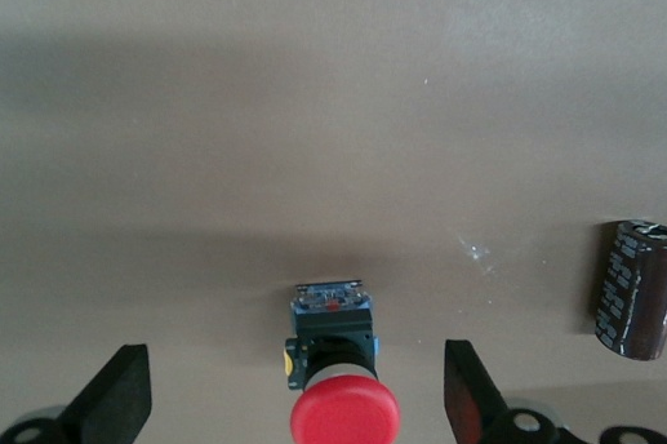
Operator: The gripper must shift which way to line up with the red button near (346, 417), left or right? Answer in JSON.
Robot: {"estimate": "right"}
